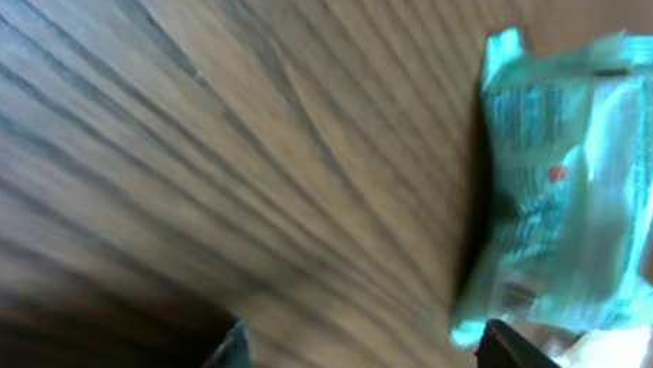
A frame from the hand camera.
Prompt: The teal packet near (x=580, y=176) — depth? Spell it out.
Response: One hundred forty-eight millimetres.

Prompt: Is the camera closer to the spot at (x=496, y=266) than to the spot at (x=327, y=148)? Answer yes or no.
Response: No.

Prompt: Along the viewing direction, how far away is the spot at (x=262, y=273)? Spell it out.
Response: One hundred five millimetres.

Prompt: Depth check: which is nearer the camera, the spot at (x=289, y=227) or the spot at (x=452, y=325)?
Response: The spot at (x=289, y=227).

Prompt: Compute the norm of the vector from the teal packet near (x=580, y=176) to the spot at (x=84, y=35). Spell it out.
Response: One hundred forty-four millimetres.

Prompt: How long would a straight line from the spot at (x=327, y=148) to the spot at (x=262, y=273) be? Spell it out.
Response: Thirty-three millimetres.

